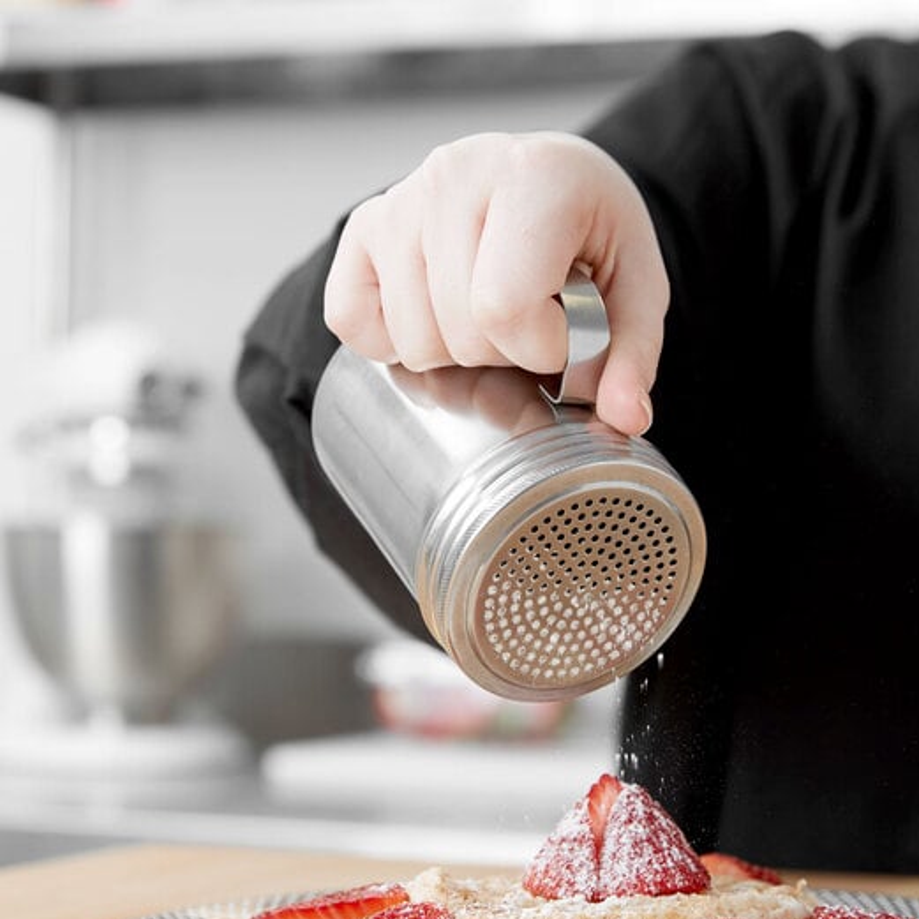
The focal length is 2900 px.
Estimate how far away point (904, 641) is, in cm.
105.3
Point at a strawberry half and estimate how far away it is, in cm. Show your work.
Position in the image: (614, 849)
Opposite edges: (533, 858), (690, 847)
Size in the image = √((690 − 533)² + (858 − 847)²) = 157 px
True size ≈ 4.0 cm
Distance from the camera = focal length × true size ÷ size in the image = 2900 × 4.0 ÷ 157 = 73.9 cm
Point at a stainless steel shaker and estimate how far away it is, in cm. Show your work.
Position in the image: (517, 512)
Opposite edges: (337, 350), (662, 642)
Size in the image = √((662 − 337)² + (642 − 350)²) = 437 px
True size ≈ 10.8 cm
Distance from the camera = focal length × true size ÷ size in the image = 2900 × 10.8 ÷ 437 = 71.7 cm
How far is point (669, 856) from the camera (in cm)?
72.9
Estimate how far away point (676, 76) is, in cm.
107.5
